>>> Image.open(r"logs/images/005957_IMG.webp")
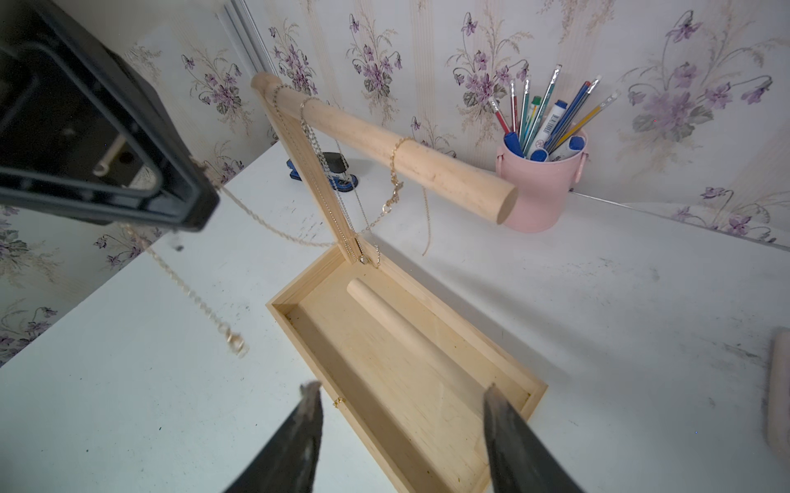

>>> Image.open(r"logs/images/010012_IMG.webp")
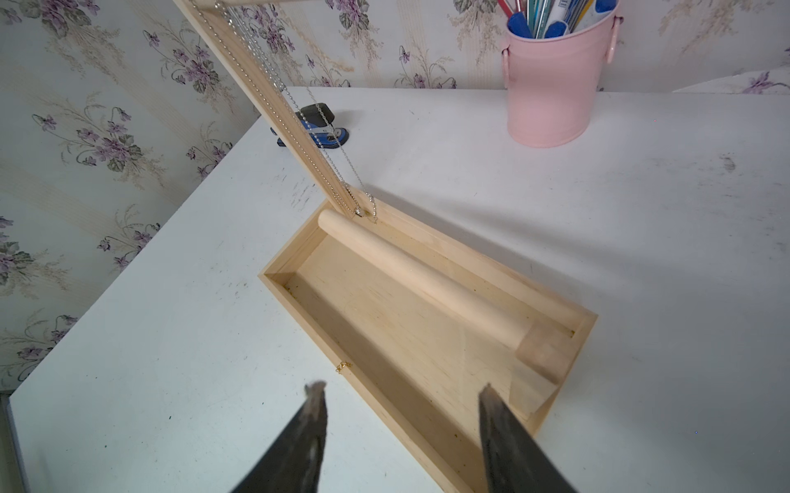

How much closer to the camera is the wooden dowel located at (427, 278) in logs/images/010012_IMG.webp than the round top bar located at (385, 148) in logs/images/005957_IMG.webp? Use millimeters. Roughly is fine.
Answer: 26
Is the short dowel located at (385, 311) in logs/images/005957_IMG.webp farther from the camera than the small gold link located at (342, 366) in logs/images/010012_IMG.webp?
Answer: nope
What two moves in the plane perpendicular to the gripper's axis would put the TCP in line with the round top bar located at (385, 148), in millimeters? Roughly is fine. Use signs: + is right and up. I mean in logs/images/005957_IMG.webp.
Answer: (-8, 64)
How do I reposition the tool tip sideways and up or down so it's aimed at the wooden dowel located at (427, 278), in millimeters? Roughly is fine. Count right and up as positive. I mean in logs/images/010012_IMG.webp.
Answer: (13, 17)
